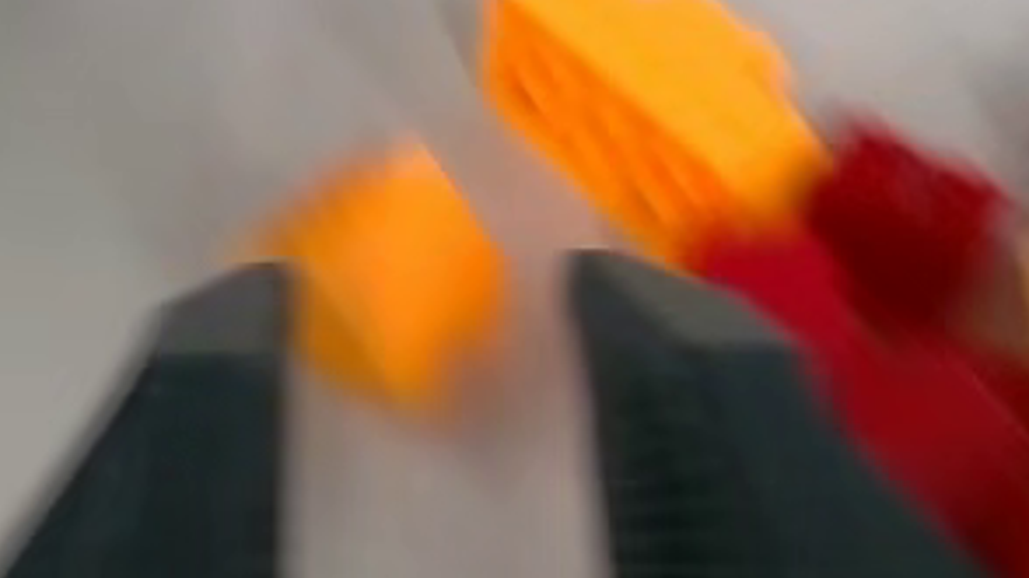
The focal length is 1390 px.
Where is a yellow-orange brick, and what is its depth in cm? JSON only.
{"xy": [390, 250], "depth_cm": 19.5}
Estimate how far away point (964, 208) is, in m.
0.193
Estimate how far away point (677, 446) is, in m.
0.076
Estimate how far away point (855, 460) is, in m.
0.069
